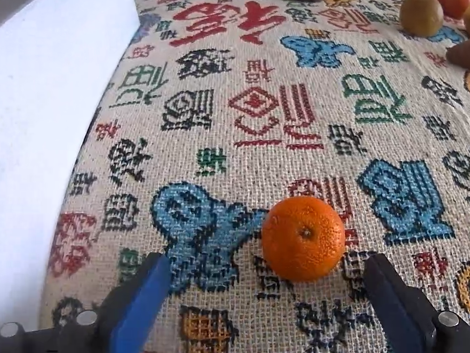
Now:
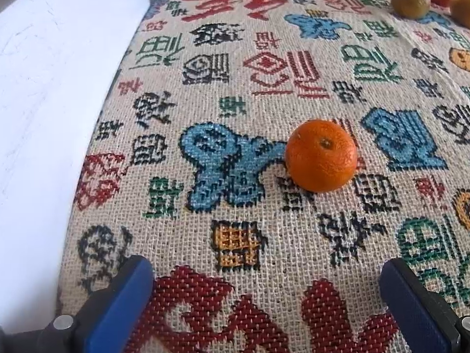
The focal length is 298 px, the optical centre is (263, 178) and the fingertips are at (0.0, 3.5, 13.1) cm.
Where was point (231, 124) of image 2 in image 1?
[208, 186]
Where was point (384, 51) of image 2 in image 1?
[391, 81]
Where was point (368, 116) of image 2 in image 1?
[366, 172]
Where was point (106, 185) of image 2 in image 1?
[78, 252]
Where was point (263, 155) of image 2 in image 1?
[241, 228]
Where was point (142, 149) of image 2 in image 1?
[114, 212]
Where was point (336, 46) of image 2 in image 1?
[336, 76]
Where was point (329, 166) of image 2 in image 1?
[307, 261]
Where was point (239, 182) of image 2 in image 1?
[211, 262]
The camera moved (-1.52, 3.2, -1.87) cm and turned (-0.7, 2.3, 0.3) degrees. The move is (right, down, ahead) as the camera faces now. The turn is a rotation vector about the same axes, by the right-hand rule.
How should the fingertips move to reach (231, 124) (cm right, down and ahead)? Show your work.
Match in image 1: (208, 186)
Lens distortion: small
Without the rotation = (208, 186) rotated by (0.7, -2.3, -0.3) degrees = (196, 183)
Disparity in y = 183 - 124 = 59 px
Pixels from centre = 183 - 178 = 5 px
Depth = (focal length * move down - pixels from centre * move ahead) / disparity = (298 * 3.2 - 5 * (-1.87)) / 59 = (953.6 - (-9.35)) / 59 = 962.95 / 59 = 16.3 cm
Right of the camera = (x - centre x) * depth / focal length = (231 - 263) * 16.3 / 298 = -1.8 cm
Down from the camera = (y - centre y) * depth / focal length = (124 - 178) * 16.3 / 298 = -3.0 cm
From the fingertips = (right, down, depth) - fingertips = (-1.8, -3.0, 16.3) - (0.0, 3.5, 13.1) = (-1.8, -6.5, 3.2) cm
Between the fingers? no
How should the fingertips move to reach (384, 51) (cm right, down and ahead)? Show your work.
Match in image 1: (391, 81)
Lens distortion: too large to triangulate
Depth: about 22.0 cm
Right of the camera: about 10.2 cm
Down from the camera: about -10.6 cm
From the fingertips = (right, down, depth) - fingertips = (10.2, -10.6, 22.0) - (0.0, 3.5, 13.1) = (10.2, -14.1, 8.9) cm
Between the fingers? no
